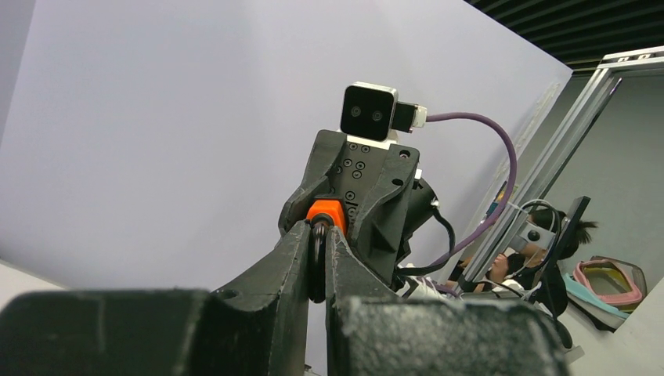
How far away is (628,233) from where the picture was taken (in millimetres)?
2221

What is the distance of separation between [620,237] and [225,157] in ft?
8.808

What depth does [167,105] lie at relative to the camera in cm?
69.5

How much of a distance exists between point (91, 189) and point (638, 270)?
9.302ft

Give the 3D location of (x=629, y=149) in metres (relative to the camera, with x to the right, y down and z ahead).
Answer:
(2.212, -0.317, 2.469)

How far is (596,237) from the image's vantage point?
7.894 ft

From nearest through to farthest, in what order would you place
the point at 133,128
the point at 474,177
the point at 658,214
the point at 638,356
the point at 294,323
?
1. the point at 294,323
2. the point at 133,128
3. the point at 474,177
4. the point at 638,356
5. the point at 658,214

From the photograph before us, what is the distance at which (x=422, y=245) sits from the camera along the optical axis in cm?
82.2

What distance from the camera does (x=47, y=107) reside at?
0.690 metres

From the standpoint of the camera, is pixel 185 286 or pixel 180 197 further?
pixel 185 286

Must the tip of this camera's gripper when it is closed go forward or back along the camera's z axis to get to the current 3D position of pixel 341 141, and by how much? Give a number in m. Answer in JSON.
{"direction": "forward", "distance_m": 0.086}

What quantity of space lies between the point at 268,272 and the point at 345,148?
16.5 cm

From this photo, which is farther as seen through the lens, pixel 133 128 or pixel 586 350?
pixel 586 350

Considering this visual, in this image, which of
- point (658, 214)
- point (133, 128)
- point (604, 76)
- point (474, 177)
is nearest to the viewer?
point (604, 76)

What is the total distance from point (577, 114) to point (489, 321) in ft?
2.540

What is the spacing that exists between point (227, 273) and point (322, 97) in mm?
466

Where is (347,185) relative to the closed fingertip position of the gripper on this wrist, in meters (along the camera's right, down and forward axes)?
(0.017, -0.022, 0.084)

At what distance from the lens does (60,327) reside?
3.2 centimetres

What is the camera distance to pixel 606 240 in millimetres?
2331

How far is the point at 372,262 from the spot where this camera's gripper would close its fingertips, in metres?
0.047

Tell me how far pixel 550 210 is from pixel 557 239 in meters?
0.080

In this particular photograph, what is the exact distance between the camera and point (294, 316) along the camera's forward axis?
8.3 cm

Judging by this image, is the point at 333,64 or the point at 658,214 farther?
the point at 658,214

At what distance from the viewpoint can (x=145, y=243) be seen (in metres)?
0.773

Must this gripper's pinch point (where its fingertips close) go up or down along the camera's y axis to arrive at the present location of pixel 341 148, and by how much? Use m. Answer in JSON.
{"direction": "up", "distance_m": 0.046}

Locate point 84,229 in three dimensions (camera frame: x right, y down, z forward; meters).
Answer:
(-0.556, 0.084, 0.760)

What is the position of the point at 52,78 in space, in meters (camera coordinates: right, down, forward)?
(-0.560, -0.229, 0.675)
